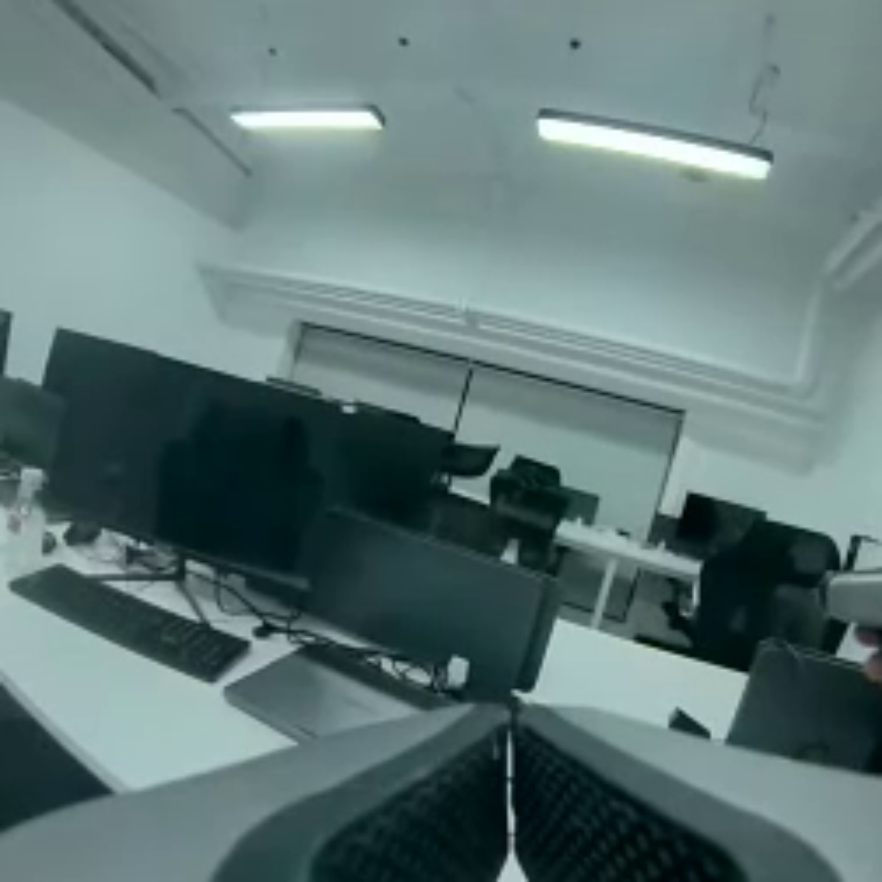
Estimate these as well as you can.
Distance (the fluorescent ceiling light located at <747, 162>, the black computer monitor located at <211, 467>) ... 2.566 m
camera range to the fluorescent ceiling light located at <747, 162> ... 2.233 m
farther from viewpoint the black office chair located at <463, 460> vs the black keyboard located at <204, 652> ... The black office chair
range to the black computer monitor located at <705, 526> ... 3.481 m
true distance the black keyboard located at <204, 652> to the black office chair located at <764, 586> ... 1.581 m
